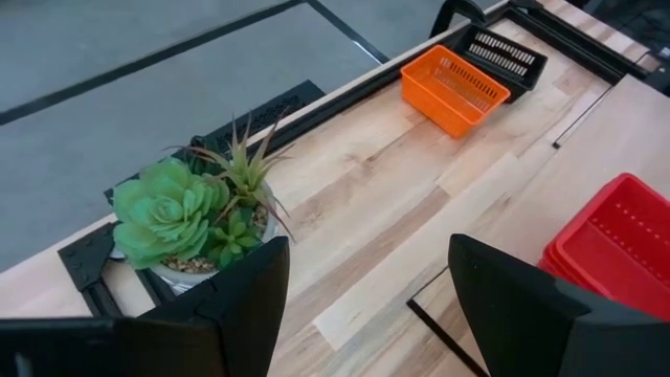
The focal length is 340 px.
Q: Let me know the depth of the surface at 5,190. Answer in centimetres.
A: 132.2 centimetres.
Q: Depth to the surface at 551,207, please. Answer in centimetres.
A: 33.8 centimetres.
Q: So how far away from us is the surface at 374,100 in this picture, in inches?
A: 23.0 inches.
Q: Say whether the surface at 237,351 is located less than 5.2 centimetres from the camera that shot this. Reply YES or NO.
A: NO.
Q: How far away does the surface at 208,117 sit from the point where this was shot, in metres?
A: 1.594 metres.
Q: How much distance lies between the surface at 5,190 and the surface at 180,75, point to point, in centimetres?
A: 86.2 centimetres.
